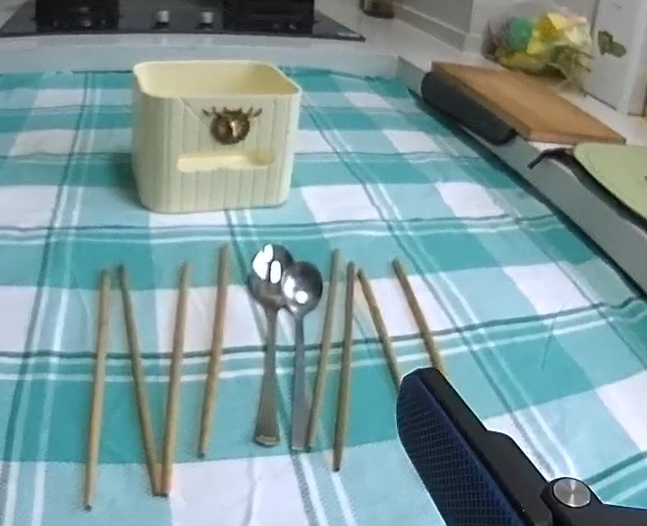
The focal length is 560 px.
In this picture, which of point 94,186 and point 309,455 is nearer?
point 309,455

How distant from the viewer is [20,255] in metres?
0.43

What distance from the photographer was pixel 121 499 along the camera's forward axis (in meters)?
0.28

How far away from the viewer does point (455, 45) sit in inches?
46.69

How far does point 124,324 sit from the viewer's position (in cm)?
39.7

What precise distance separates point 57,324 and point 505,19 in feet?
3.46

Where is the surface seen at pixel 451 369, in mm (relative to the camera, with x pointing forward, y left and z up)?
(423, -101, -81)

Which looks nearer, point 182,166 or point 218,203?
point 182,166

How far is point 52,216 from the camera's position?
19.35 inches

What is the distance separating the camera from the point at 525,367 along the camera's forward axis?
437mm

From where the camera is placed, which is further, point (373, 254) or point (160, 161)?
point (373, 254)

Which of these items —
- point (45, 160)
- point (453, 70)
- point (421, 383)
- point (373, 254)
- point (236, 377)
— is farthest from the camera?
point (453, 70)

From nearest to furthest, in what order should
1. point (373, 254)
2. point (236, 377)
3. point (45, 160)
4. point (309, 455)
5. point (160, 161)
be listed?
1. point (309, 455)
2. point (236, 377)
3. point (160, 161)
4. point (373, 254)
5. point (45, 160)

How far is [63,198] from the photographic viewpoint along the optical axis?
523 mm

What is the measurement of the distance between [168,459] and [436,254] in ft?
1.13

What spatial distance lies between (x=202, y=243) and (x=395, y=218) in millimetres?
215

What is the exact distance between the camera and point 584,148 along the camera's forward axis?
690mm

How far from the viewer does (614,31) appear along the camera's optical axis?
37.84 inches

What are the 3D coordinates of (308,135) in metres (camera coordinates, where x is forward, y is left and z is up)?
(0.760, 0.018, 0.174)

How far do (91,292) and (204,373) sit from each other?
0.12 meters

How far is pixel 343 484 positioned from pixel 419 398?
23.3 centimetres

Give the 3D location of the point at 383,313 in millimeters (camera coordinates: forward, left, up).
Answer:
(467, -51, -42)

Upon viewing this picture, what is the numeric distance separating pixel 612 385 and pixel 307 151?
466mm
